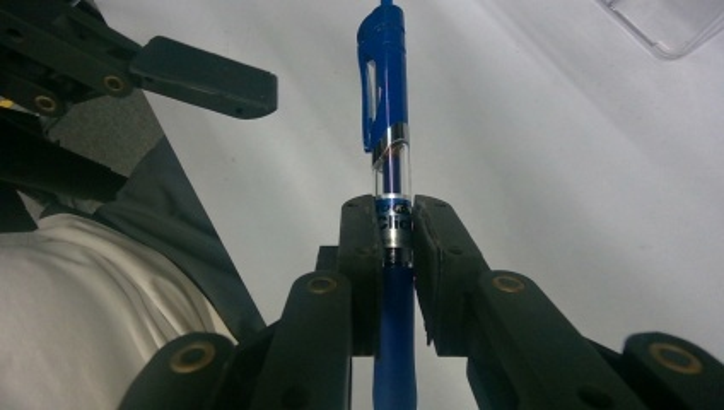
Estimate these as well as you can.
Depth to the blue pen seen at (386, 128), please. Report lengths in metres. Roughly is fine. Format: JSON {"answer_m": 0.09}
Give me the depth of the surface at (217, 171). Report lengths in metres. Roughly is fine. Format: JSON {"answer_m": 0.26}
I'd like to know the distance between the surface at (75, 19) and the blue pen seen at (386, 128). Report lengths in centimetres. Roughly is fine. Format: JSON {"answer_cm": 10}
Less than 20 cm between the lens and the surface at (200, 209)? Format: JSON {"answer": false}
